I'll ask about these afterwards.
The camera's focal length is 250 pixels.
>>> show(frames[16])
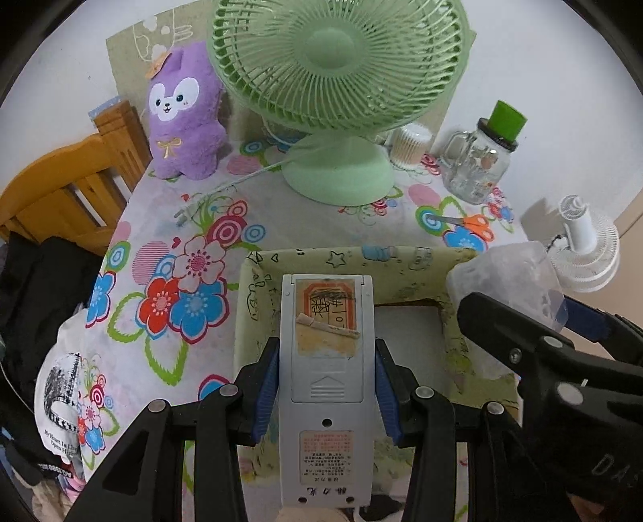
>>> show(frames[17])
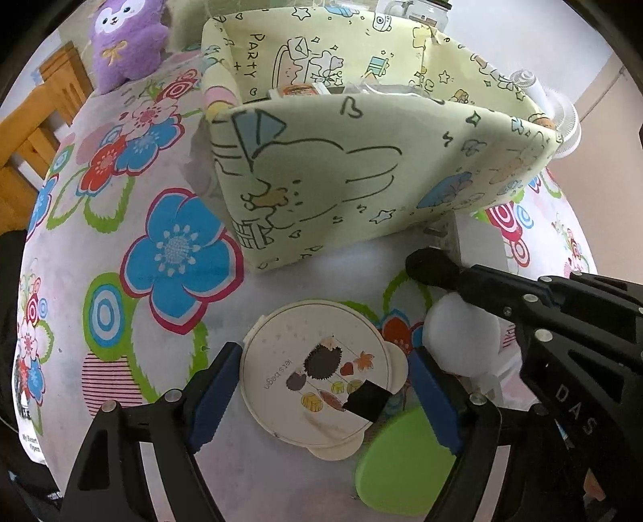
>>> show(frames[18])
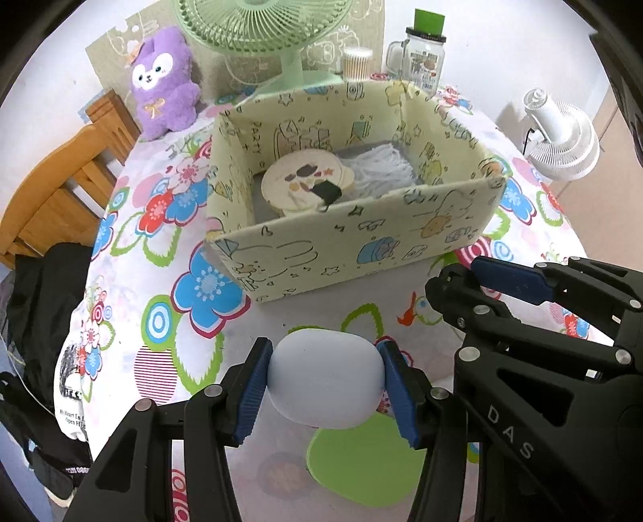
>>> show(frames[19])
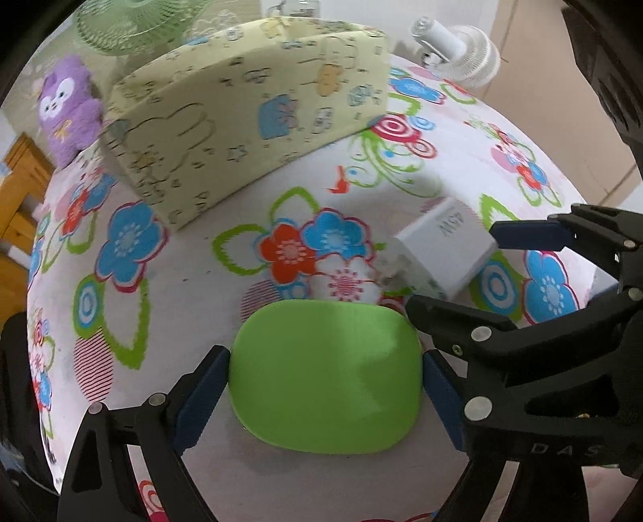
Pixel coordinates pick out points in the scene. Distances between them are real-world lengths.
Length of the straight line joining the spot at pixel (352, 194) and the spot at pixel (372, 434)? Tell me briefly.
Just about 14.7 cm.
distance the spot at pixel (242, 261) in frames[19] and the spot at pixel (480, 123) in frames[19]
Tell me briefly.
Approximately 31.8 cm.
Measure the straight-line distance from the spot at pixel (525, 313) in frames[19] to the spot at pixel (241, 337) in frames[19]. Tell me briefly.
Approximately 18.4 cm.
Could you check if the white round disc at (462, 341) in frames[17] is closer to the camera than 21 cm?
yes
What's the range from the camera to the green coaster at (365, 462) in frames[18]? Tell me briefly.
Roughly 14.3 cm.
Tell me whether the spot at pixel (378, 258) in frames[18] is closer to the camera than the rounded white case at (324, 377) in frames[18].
no
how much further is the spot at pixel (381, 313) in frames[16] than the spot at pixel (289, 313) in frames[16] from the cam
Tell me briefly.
About 13.6 cm further away.
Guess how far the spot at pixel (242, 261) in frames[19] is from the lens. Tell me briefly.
14.5 cm.
